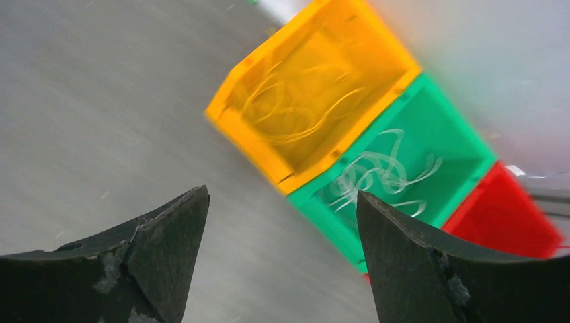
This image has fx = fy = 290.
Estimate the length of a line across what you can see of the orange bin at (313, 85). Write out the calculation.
Physical span ≈ 18.5 cm
Edges: (244, 154), (379, 20)
Span in pixels = sqrt((379 - 244)^2 + (154 - 20)^2) = 190 px
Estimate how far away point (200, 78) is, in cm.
32.1
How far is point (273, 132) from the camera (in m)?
0.33
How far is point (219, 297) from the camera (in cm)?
32.0
